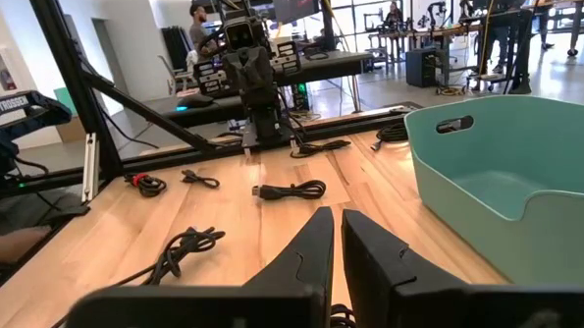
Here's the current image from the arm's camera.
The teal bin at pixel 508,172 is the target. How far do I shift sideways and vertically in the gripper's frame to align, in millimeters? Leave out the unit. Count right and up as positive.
[278, -117]
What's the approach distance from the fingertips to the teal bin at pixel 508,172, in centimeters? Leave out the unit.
33.0
